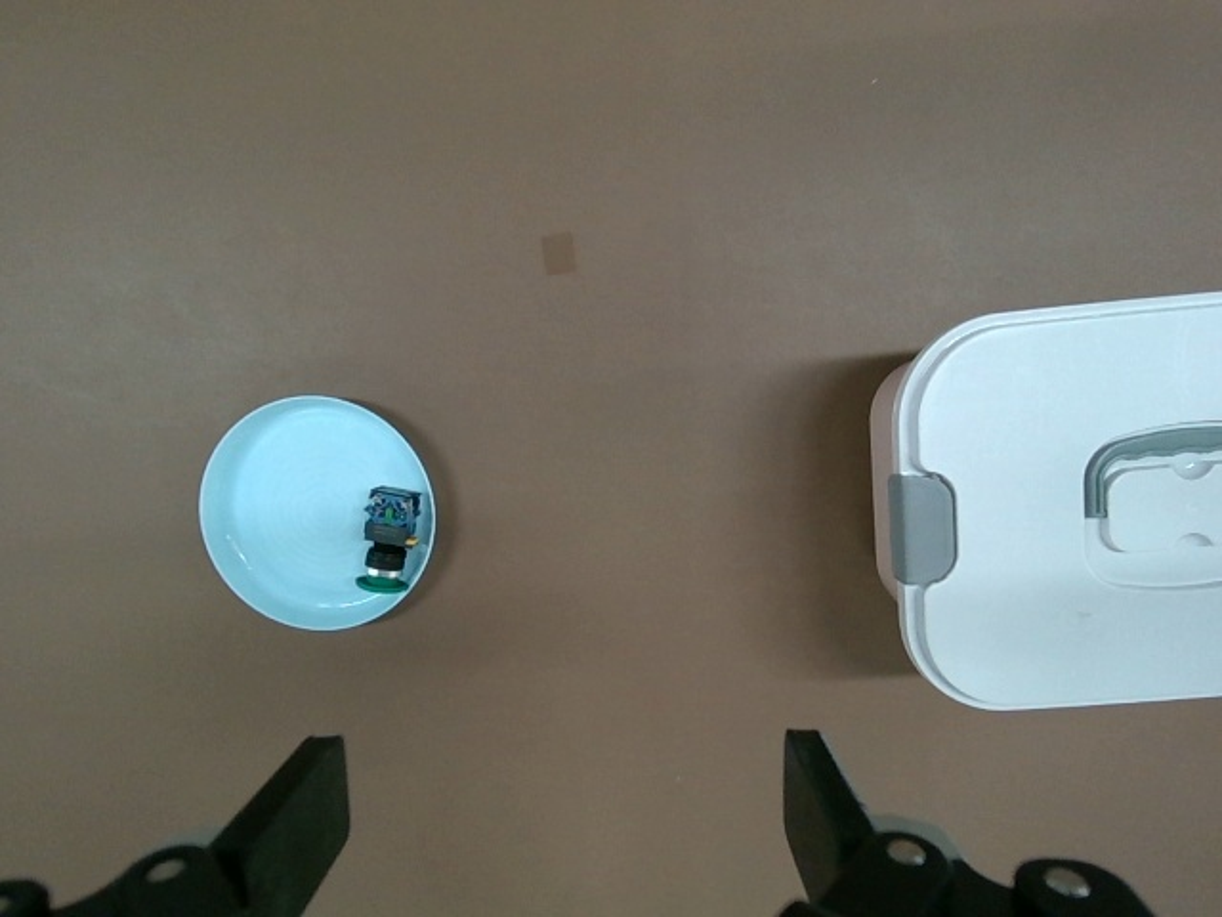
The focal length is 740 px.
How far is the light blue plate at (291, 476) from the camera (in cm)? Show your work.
Real size ≈ 18.5 cm
Edge pixels: (316, 396), (316, 629)
Apparent size = 629 − 396 = 233 px
Depth = focal length × real size / apparent size = 740 × 18.5 / 233 = 58.8 cm
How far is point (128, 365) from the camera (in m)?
0.582
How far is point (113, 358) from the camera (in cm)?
58.2
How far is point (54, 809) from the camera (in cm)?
62.9
